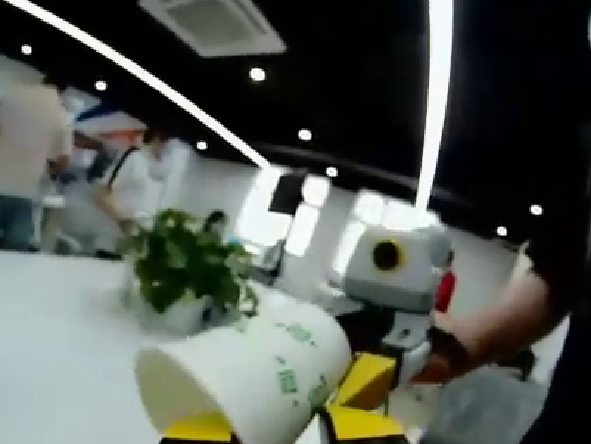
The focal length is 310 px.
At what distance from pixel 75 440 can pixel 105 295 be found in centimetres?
61.3

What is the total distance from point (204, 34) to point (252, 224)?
13.221 ft

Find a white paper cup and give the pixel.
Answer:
[249,384]

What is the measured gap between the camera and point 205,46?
235.2 cm

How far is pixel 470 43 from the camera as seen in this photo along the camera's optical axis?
6.316ft

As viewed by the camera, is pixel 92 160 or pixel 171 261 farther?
pixel 92 160

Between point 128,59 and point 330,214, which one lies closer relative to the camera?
point 128,59

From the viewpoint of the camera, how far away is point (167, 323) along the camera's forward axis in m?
0.744

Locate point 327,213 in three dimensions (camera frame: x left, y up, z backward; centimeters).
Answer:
(-59.4, 16.7, -574.8)

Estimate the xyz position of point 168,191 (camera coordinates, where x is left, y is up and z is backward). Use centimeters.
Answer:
(261.6, 71.1, -617.6)

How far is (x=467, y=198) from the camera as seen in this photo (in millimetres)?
4609

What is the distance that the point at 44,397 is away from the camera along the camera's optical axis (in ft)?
0.940

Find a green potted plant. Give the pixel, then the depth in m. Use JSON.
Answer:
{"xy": [189, 269], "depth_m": 0.701}

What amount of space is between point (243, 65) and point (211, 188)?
313.9cm

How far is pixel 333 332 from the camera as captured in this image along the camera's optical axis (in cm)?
14.0

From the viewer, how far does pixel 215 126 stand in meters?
4.870

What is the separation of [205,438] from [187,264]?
2.171ft

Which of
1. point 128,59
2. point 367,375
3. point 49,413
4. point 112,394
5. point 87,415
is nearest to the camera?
point 367,375

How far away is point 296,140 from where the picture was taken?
529.5 centimetres
